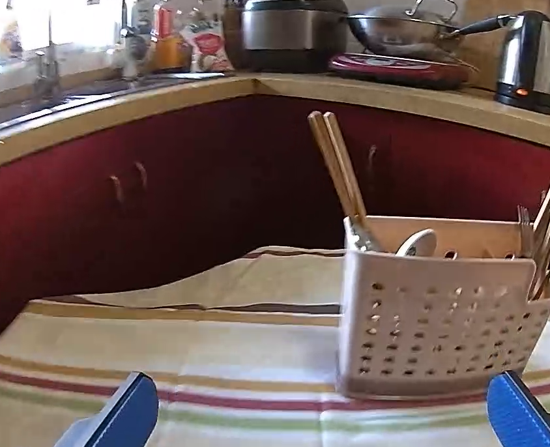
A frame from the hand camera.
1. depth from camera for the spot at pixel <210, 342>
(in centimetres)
Around 38.0 cm.
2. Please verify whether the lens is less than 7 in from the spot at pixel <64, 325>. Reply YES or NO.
NO.
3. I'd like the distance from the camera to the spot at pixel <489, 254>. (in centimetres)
Around 30.6 cm.
